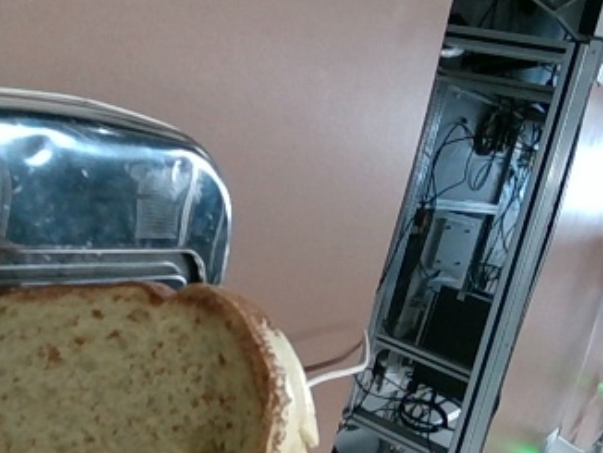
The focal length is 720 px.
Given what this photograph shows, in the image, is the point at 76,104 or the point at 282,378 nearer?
the point at 282,378

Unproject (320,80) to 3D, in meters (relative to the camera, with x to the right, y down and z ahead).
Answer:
(0.016, -0.120, 0.594)

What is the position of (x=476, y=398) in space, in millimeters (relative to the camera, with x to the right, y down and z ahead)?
(330, 326, 1347)

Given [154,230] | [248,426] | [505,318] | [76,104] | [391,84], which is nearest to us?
[248,426]

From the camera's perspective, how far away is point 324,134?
2.036 feet

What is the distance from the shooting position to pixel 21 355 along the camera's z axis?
0.173 m

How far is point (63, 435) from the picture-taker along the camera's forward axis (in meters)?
0.165

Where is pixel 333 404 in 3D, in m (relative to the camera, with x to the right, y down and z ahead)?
(0.035, 0.196, 0.784)

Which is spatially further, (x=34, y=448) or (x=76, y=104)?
(x=76, y=104)

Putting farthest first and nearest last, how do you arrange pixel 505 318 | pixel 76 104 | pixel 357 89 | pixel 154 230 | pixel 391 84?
pixel 505 318 → pixel 391 84 → pixel 357 89 → pixel 154 230 → pixel 76 104

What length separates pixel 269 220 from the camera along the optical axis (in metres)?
0.591

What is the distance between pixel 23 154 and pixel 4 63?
20.5 cm

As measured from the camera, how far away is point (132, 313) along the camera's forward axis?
16.6 centimetres

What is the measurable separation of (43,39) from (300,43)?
22.8 centimetres

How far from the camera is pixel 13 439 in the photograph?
0.555 ft

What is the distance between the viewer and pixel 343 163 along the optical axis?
65.9 centimetres

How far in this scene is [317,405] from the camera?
0.758 metres

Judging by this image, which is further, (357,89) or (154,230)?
(357,89)

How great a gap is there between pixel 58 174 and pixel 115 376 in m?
0.066

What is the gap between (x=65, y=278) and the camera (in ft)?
0.687

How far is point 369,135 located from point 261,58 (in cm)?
18.4

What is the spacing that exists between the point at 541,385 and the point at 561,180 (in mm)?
541

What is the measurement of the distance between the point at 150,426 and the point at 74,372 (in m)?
0.024
